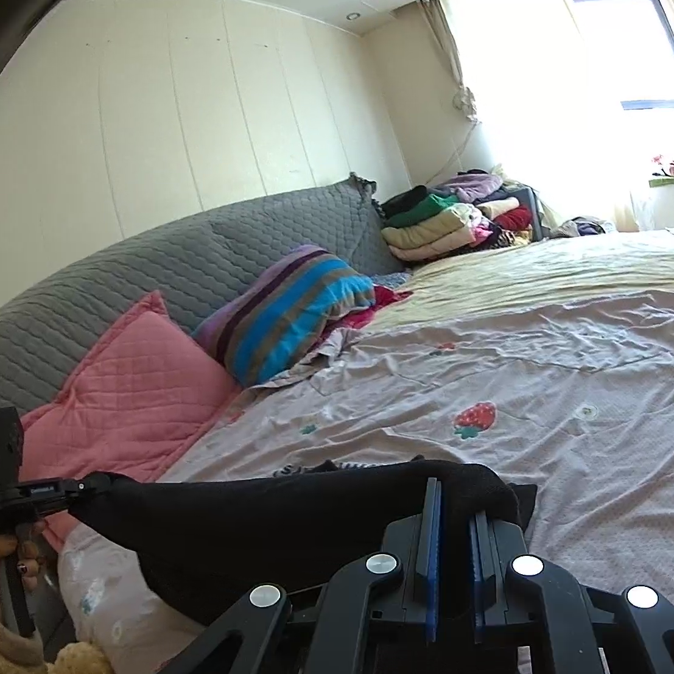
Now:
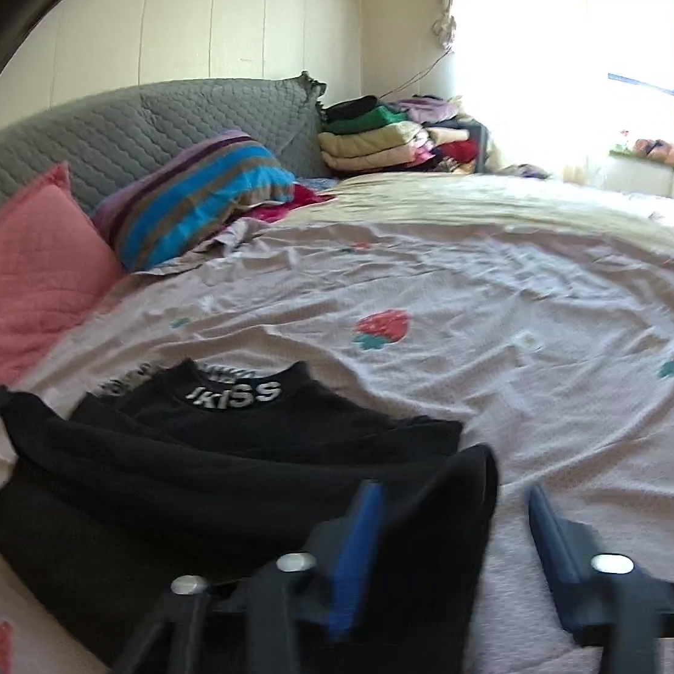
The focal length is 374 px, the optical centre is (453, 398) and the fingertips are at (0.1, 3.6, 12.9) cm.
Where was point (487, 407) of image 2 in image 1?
[555, 470]
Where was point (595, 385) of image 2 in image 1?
[637, 438]
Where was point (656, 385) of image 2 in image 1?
out of view
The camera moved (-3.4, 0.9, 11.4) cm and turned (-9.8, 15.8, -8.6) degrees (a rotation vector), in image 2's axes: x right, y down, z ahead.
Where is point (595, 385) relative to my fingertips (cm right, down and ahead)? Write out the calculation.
Match in image 1: (637, 438)
Lens distortion: too large to triangulate
Depth by eye: about 30.3 cm
Right of the camera: about 12.1 cm
Down from the camera: about -1.1 cm
From the fingertips = (right, down, depth) - fingertips = (12.1, -1.1, 30.3) - (0.1, 3.6, 12.9) = (12.0, -4.7, 17.4) cm
Is that point where the fingertips would close? no
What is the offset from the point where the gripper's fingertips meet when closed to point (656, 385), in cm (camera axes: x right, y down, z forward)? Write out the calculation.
Match in image 1: out of view, so can't triangulate
Depth by eye: about 29.8 cm
Right of the camera: about 18.0 cm
Down from the camera: about -1.2 cm
From the fingertips = (right, down, depth) - fingertips = (18.0, -1.2, 29.8) - (0.1, 3.6, 12.9) = (17.9, -4.8, 16.9) cm
Is that point where the fingertips would close? no
